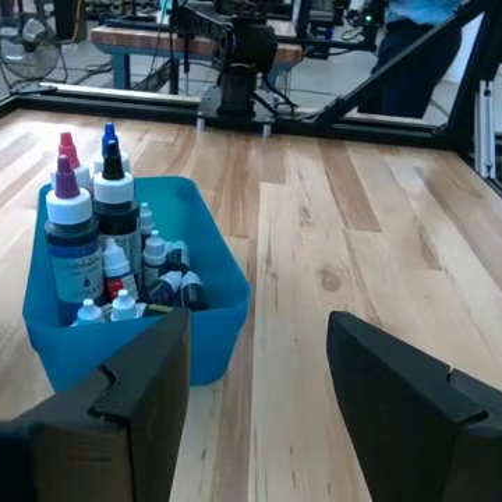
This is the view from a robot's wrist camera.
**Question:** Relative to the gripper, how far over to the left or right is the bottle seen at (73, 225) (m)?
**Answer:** left by 0.104 m

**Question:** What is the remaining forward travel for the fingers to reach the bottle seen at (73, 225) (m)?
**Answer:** about 0.167 m

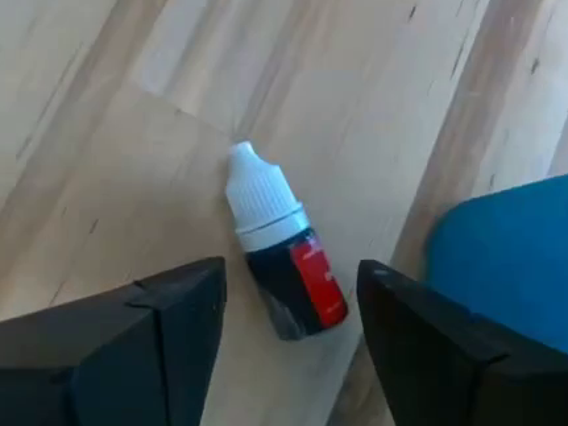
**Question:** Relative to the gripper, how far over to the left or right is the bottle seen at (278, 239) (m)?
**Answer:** left by 0.005 m

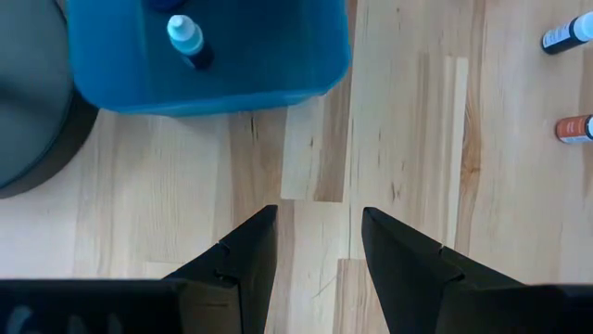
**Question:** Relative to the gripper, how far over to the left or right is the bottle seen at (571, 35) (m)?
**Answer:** right by 0.179 m

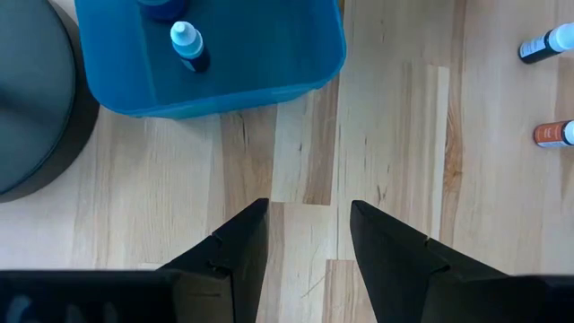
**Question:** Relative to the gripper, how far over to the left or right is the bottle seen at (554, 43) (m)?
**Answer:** right by 0.179 m

